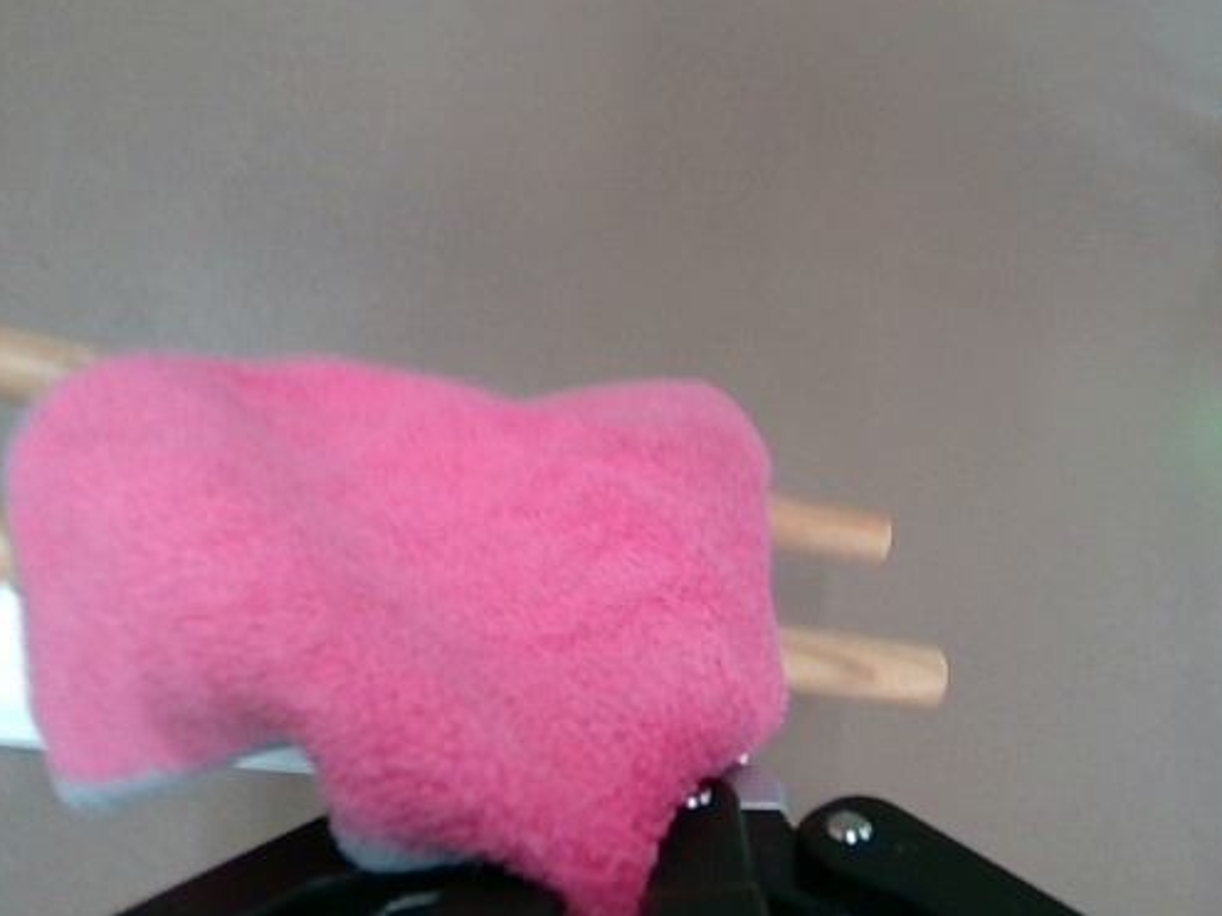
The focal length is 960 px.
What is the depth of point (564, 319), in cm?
36.8
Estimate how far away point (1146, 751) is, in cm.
39.8
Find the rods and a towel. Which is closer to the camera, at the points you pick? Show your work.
Rods: at (865, 672), depth ≈ 22.2 cm
Towel: at (403, 571), depth ≈ 14.2 cm
Compare the depths: 14.2 < 22.2
Answer: towel
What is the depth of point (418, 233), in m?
0.36
